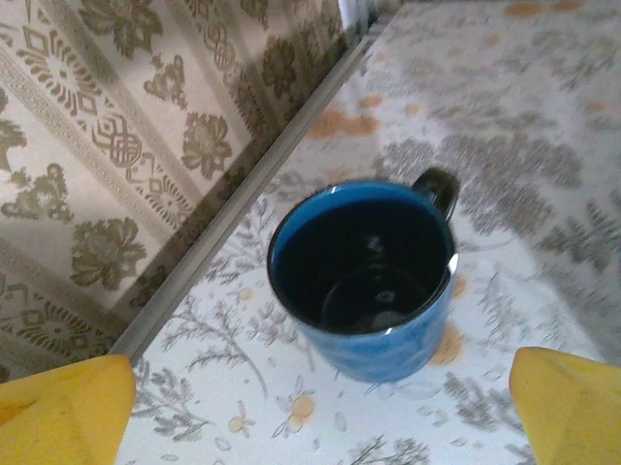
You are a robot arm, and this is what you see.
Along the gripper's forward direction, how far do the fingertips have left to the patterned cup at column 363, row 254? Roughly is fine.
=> 0.14 metres
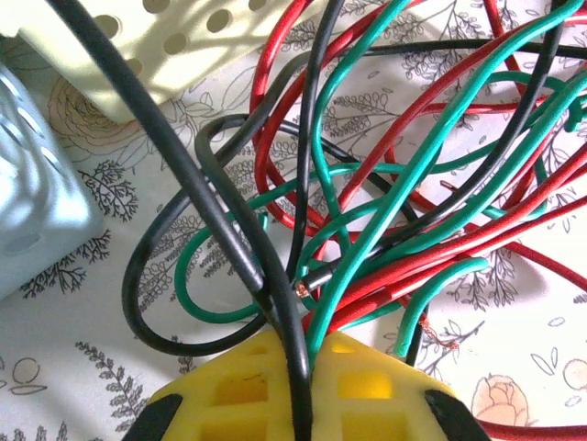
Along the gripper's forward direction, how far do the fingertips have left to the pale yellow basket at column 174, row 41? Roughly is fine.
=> 0.04 metres
